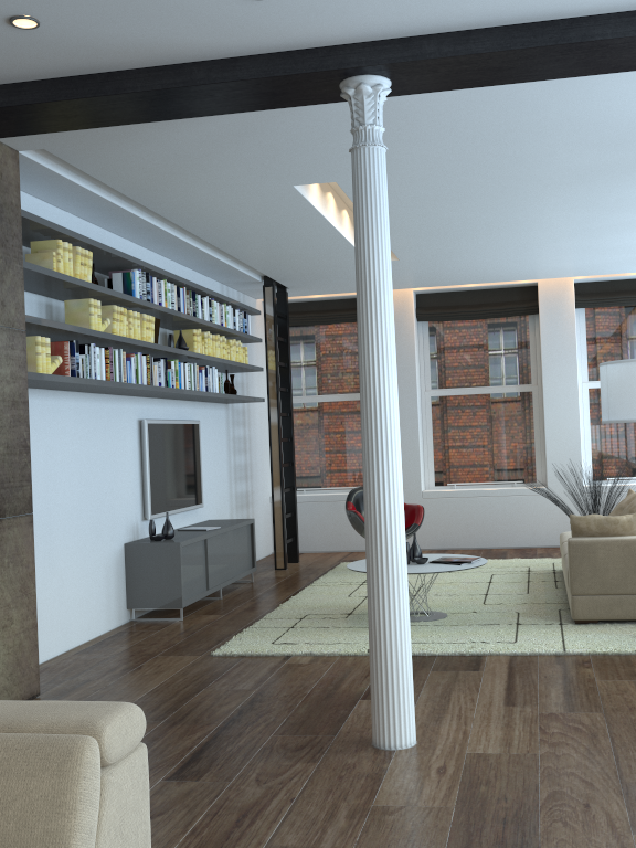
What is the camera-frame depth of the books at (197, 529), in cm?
847.5
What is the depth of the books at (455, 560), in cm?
707.4
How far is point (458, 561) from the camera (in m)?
7.051
